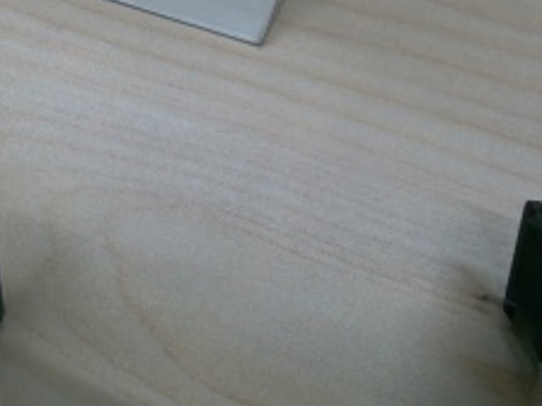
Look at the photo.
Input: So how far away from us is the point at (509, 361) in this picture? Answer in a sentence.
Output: The depth is 0.101m.
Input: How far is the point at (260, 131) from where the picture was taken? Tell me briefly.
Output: About 0.116m.
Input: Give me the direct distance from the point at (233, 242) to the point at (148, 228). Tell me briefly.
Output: 0.017m
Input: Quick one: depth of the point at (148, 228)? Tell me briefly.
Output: About 0.104m.
